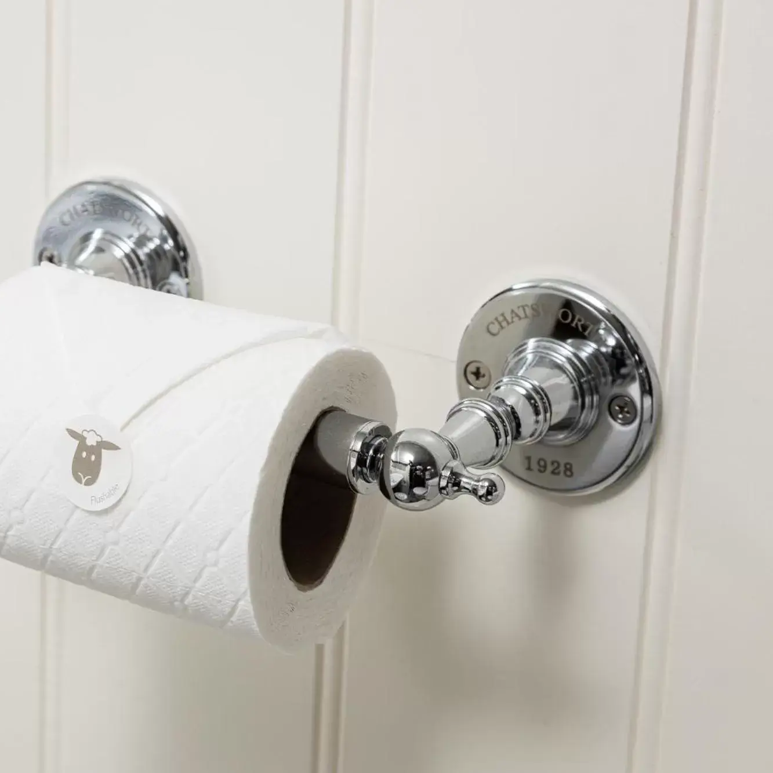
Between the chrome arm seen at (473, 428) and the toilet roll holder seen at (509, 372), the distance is 0.035 m.
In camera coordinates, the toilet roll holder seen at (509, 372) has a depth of 0.463 m.
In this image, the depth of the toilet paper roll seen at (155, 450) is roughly 0.429 m.
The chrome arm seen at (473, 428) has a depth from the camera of 0.433 m.
